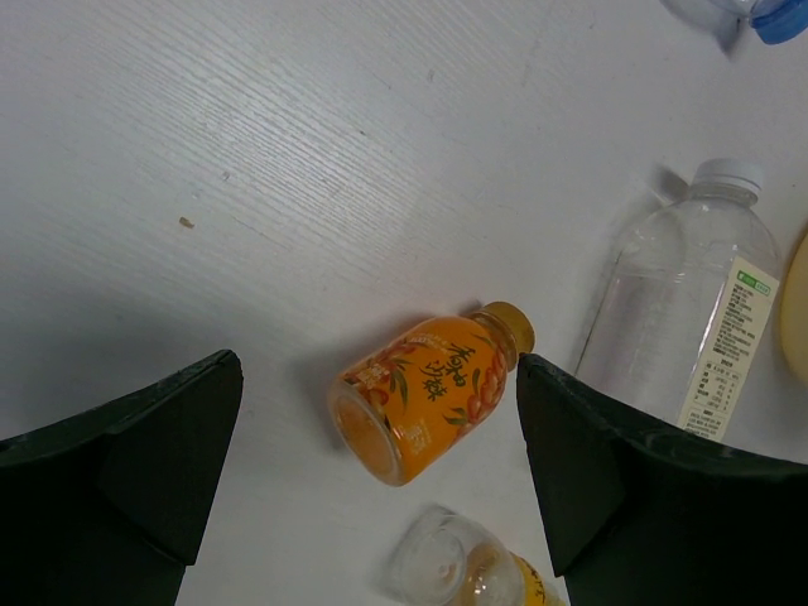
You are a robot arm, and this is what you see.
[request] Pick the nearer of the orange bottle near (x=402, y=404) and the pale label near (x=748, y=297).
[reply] The orange bottle is nearer the lens.
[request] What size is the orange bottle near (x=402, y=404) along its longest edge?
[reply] Roughly 12.3 cm at its longest.
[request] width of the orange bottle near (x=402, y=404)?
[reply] About 5.9 cm, judging by the image.
